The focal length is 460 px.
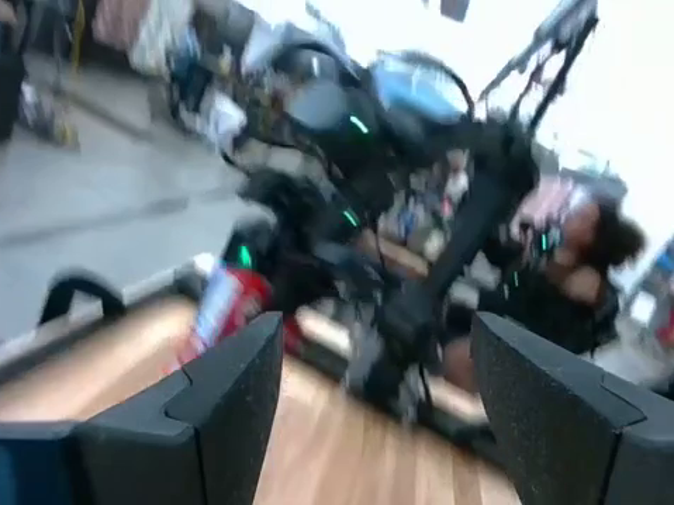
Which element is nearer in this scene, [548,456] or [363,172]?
[548,456]

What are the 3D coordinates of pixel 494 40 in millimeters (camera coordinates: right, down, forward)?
(1441, -1941, 4141)

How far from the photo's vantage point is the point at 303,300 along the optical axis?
15.83 inches

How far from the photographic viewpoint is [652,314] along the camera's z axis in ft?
15.189

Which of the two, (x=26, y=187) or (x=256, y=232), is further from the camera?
(x=26, y=187)

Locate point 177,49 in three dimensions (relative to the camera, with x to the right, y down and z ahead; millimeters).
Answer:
(-1833, -2337, 5267)

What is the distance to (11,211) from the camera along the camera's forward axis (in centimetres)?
251.8

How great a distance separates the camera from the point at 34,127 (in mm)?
3696

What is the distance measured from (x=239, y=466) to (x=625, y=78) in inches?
205.61

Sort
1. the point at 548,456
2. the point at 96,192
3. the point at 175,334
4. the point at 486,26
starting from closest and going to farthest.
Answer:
the point at 548,456 → the point at 175,334 → the point at 96,192 → the point at 486,26

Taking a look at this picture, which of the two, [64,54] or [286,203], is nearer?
[286,203]

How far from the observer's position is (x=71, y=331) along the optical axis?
537mm

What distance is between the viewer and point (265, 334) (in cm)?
9.1

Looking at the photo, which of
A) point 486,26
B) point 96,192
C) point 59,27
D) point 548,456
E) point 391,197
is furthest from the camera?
point 59,27

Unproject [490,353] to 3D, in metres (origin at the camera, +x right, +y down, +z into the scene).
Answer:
(0.032, 0.021, 0.095)

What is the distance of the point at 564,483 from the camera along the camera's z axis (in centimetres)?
7.1

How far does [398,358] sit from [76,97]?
5648mm

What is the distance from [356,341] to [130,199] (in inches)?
120.29

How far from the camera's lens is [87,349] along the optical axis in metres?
0.540

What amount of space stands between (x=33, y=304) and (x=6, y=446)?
2275mm

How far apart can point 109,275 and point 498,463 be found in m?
2.231

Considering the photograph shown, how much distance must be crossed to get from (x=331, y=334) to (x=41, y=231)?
230.3 cm

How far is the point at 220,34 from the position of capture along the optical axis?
5.286 meters
